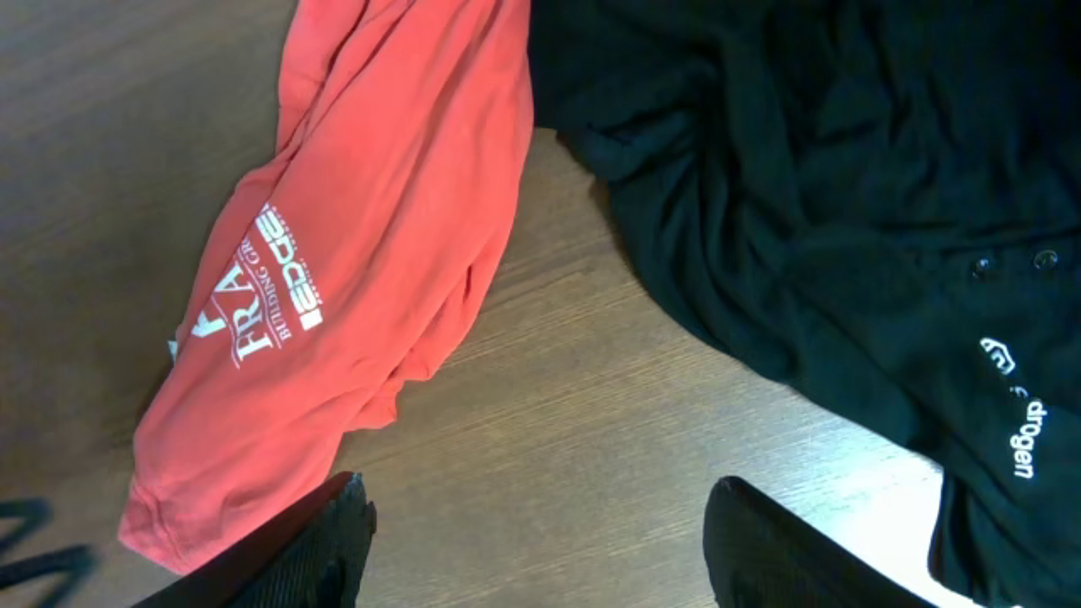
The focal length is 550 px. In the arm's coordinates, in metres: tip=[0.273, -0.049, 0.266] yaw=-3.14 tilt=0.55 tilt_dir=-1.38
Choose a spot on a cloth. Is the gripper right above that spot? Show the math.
Cloth: pixel (362, 228)
Spot straight below the gripper: (582, 402)
Error right in the picture ~ -0.145 m
Error up in the picture ~ 0.113 m
Picture right, in the arm's axes = (cos(yaw), sin(yaw)) = (cos(-3.14), sin(-3.14)) = (-1.000, -0.002)
Picture up, in the arm's axes = (-sin(yaw), cos(yaw)) = (0.002, -1.000)
Move = error right * picture right + error up * picture up = -0.145 * (-1.000, -0.002) + 0.113 * (0.002, -1.000) = (0.145, -0.113) m
Target = tip + move = (0.273, -0.049) + (0.145, -0.113) = (0.418, -0.162) m
Length of the move = sqrt(0.145**2 + (-0.113)**2) = 0.184 m
Lined up (within 0.02 m)? 0.184 >= 0.02, so no
